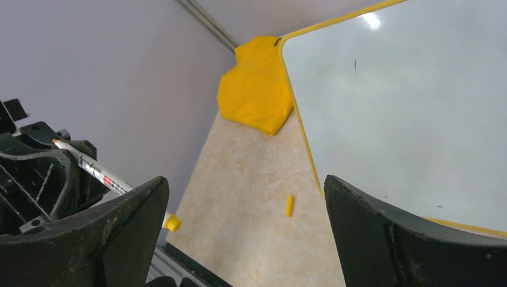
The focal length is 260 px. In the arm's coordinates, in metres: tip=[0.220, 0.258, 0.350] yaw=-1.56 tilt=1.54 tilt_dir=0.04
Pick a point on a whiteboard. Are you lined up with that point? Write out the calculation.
Whiteboard: pixel (396, 72)
Going straight down, the gripper lands at: (406, 275)
Gap right in the picture ~ 0.097 m, after correcting for the viewing angle (in raw pixels, the point is left of the landing spot)
Gap up in the picture ~ 0.158 m
Picture right, in the arm's axes = (cos(yaw), sin(yaw)) = (cos(-1.56), sin(-1.56)) = (0.011, -1.000)
Picture up, in the arm's axes = (-sin(yaw), cos(yaw)) = (1.000, 0.011)
Move = gap right * picture right + gap up * picture up = 0.097 * (0.011, -1.000) + 0.158 * (1.000, 0.011) = (0.159, -0.095) m
New position = tip + move = (0.220, 0.258) + (0.159, -0.095) = (0.379, 0.163) m
Length of the move = sqrt(0.159**2 + (-0.095)**2) = 0.185 m
Lined up (within 0.02 m)? 0.185 >= 0.02, so no
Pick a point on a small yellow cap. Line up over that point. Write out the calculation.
Small yellow cap: pixel (173, 222)
Going straight down, the gripper lands at: (406, 275)
Gap right in the picture ~ -0.065 m
Gap up in the picture ~ -0.009 m, after correcting for the viewing angle (in raw pixels, the point is above the landing spot)
Picture right, in the arm's axes = (cos(yaw), sin(yaw)) = (cos(-1.56), sin(-1.56)) = (0.011, -1.000)
Picture up, in the arm's axes = (-sin(yaw), cos(yaw)) = (1.000, 0.011)
Move = gap right * picture right + gap up * picture up = -0.065 * (0.011, -1.000) + (-0.009) * (1.000, 0.011) = (-0.010, 0.065) m
New position = tip + move = (0.220, 0.258) + (-0.010, 0.065) = (0.210, 0.323) m
Length of the move = sqrt((-0.010)**2 + 0.065**2) = 0.066 m
Lined up before moving (within 0.02 m)? 0.066 >= 0.02, so no
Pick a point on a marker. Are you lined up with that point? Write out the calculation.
Marker: pixel (115, 183)
Going straight down, the gripper lands at: (406, 275)
Gap right in the picture ~ -0.094 m
Gap up in the picture ~ 0.016 m
Picture right, in the arm's axes = (cos(yaw), sin(yaw)) = (cos(-1.56), sin(-1.56)) = (0.011, -1.000)
Picture up, in the arm's axes = (-sin(yaw), cos(yaw)) = (1.000, 0.011)
Move = gap right * picture right + gap up * picture up = -0.094 * (0.011, -1.000) + 0.016 * (1.000, 0.011) = (0.015, 0.094) m
New position = tip + move = (0.220, 0.258) + (0.015, 0.094) = (0.235, 0.352) m
Length of the move = sqrt(0.015**2 + 0.094**2) = 0.095 m
Lined up (within 0.02 m)? 0.095 >= 0.02, so no
